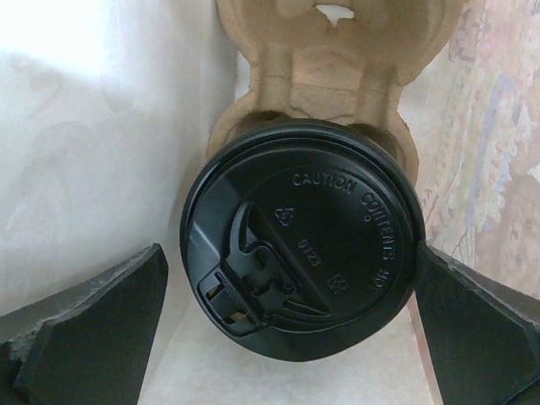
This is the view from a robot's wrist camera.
> Tell me the distance from the viewpoint to the surface at (x=55, y=391). Report lengths in mm. A rough figure will do.
83
> Tell me the distance from the viewpoint to the surface at (x=432, y=330). Report lengths in mm. A rough figure will do.
127
> Tell me the distance from the viewpoint to the surface at (x=494, y=389). Report lengths in mm. A rough figure will do.
88
